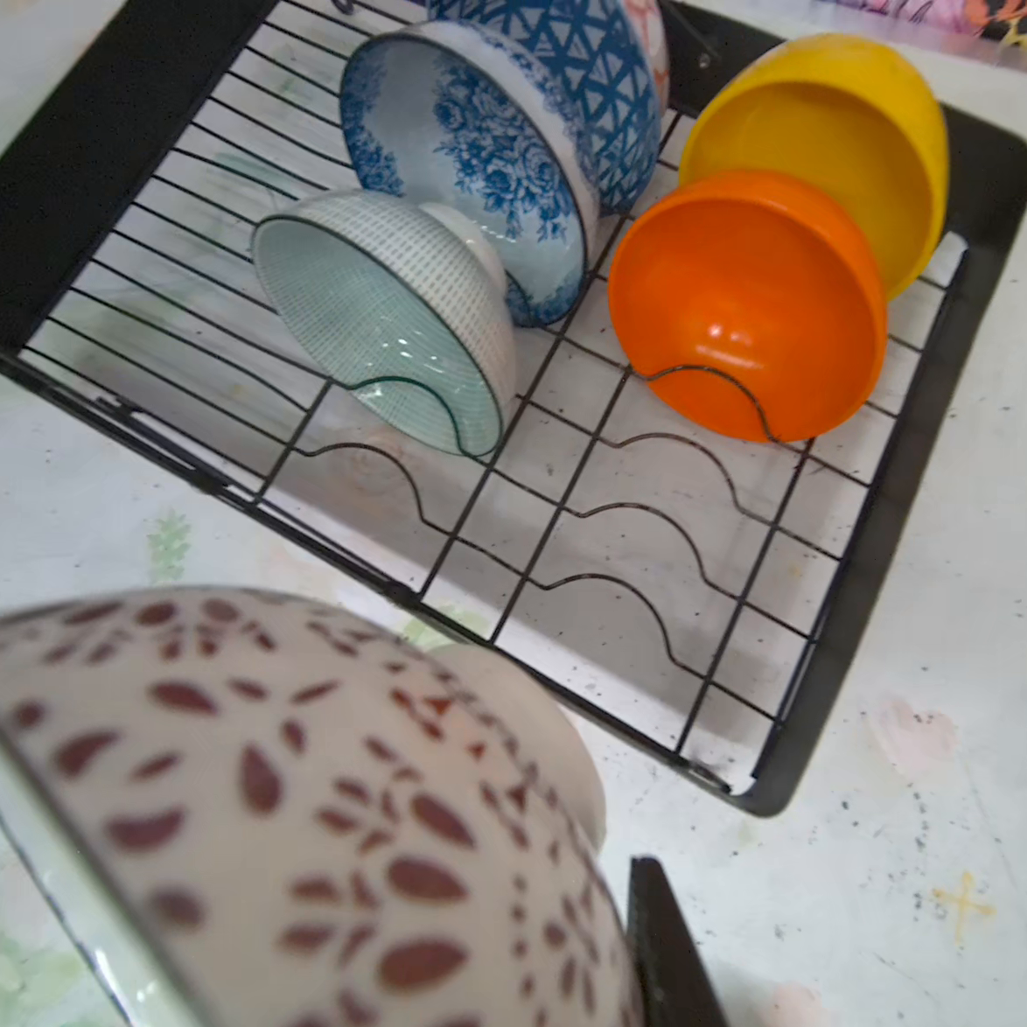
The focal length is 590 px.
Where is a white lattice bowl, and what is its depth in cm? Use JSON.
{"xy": [427, 264], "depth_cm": 19.7}
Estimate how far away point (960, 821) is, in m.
0.26
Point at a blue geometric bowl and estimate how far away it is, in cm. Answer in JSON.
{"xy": [619, 118], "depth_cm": 23.4}
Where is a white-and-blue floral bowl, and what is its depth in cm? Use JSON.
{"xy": [462, 122], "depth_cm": 26.9}
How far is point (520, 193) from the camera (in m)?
0.29
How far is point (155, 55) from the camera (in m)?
0.29
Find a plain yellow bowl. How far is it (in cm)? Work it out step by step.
Pixel: (829, 115)
Edge pixels: (729, 84), (944, 205)
Apparent span = √((944 - 729)² + (205 - 84)²) = 247 px
Actual span ≈ 9.0 cm
Distance from the camera = focal length × actual span / apparent span = 590 × 9.0 / 247 = 21.5 cm
